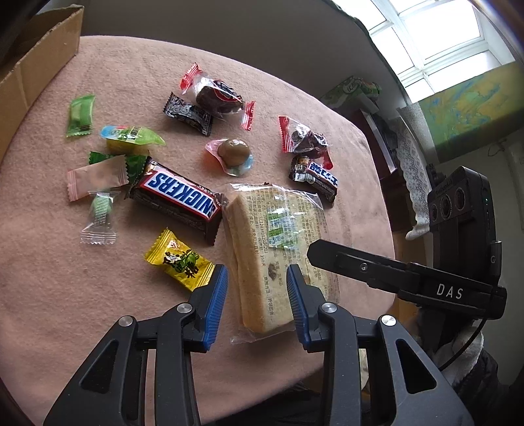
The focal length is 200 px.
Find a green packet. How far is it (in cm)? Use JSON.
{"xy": [135, 163], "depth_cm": 11.8}
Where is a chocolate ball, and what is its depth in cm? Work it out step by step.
Position in the image: (233, 151)
Edge pixels: (222, 160), (245, 143)
Apparent span = √((245 − 222)² + (160 − 143)²) = 29 px
Real span ≈ 2.5 cm
Distance from the camera = focal length × real span / apparent span = 200 × 2.5 / 29 = 17.2 cm
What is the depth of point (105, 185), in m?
0.11
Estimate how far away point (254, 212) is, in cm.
13.9
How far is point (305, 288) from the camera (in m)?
0.09
